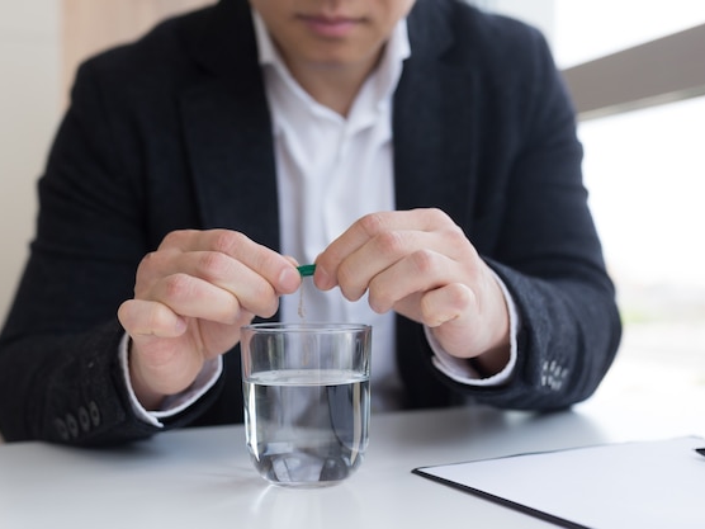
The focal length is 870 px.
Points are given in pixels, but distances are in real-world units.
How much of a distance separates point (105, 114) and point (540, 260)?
0.60 m

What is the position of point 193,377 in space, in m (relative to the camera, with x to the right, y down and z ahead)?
(-0.14, 0.10, 0.78)

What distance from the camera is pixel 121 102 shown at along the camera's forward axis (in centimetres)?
115

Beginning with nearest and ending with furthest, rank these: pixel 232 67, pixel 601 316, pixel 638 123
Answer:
pixel 601 316 → pixel 232 67 → pixel 638 123

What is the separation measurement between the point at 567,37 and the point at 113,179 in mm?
1101

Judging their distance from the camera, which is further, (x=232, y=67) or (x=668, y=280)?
(x=668, y=280)

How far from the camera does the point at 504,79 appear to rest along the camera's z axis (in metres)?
1.19

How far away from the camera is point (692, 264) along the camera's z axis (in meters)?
1.58

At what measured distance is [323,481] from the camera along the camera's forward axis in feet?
2.06

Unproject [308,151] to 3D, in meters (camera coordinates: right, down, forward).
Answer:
(-0.06, -0.15, 1.17)

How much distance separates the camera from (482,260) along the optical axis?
2.49 feet

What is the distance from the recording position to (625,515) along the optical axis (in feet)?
1.74

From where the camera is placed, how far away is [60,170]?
1125 millimetres

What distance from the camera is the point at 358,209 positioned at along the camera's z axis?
116cm

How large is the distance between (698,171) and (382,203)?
65 cm

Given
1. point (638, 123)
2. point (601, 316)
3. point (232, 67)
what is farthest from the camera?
point (638, 123)

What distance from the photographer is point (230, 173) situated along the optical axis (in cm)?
111

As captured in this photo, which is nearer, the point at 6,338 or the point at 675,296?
the point at 6,338

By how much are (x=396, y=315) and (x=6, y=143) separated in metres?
0.80

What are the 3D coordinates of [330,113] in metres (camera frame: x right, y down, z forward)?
(-0.03, -0.20, 1.16)

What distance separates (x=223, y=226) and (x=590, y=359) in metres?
0.47

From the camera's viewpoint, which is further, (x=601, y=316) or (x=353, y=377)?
(x=601, y=316)

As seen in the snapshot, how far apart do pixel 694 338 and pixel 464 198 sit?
0.79 metres
